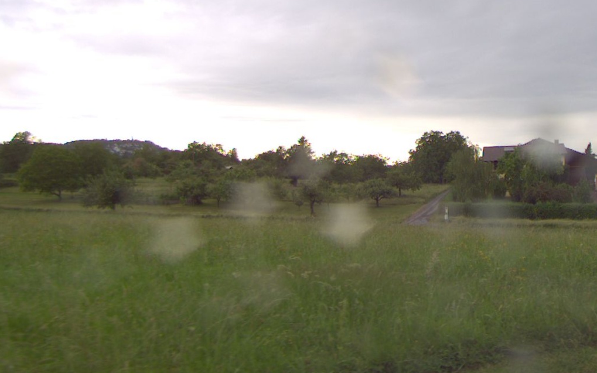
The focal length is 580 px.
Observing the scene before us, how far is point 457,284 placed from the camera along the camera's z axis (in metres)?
6.09

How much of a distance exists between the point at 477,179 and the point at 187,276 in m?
64.0

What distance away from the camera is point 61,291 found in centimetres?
572

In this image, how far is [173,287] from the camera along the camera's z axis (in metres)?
5.17

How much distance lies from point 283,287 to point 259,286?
10.7 inches

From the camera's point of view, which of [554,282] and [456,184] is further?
[456,184]

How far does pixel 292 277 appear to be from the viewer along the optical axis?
5.76 meters

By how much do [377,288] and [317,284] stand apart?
827 millimetres

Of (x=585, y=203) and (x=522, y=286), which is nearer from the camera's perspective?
(x=522, y=286)

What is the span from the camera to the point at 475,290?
19.0 ft

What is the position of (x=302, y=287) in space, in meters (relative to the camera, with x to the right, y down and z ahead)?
(0.05, 0.91, 5.51)

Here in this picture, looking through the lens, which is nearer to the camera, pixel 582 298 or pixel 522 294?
pixel 522 294

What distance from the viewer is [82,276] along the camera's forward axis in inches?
268

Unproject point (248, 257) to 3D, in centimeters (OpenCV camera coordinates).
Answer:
(-72, 103, 896)

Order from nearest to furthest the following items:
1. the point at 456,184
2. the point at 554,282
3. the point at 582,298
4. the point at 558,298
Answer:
the point at 558,298
the point at 582,298
the point at 554,282
the point at 456,184

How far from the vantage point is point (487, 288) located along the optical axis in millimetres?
5960

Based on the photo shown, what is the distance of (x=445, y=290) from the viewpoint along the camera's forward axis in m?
5.85

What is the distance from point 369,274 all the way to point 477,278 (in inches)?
58.6

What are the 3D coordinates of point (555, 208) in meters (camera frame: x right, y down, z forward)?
(27.74, 2.28, 58.90)

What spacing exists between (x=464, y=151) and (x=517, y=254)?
6031 cm

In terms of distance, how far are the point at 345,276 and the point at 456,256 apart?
343cm

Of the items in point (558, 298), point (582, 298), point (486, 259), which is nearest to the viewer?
point (558, 298)

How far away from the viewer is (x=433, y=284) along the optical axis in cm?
559
